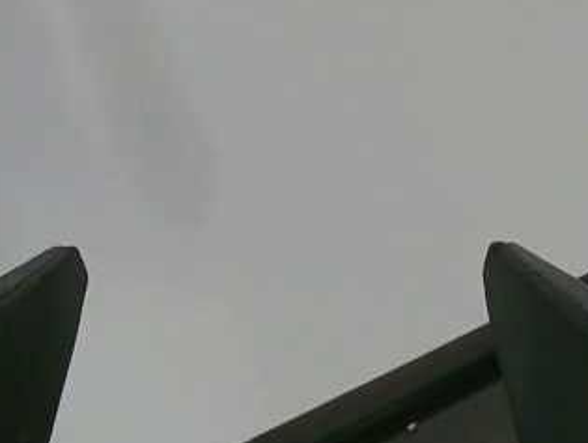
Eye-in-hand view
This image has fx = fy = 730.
Seen from the camera, point (152, 215) lies at a depth of 356 mm.
Seen from the camera, point (549, 225) lies at a depth of 433 mm.
Seen from the camera, point (120, 94) lies at a depth of 344 mm.
Seen from the camera, point (536, 313) lies at a depth of 124 mm.
Seen from the camera, point (353, 307) lies at a depth of 398 mm.
Seen from the camera, point (159, 15) lies at a depth of 345 mm.
The real-world distance between point (549, 225) and point (152, 215) is approximately 234 mm.
Point (122, 150) is at a depth of 348 mm.
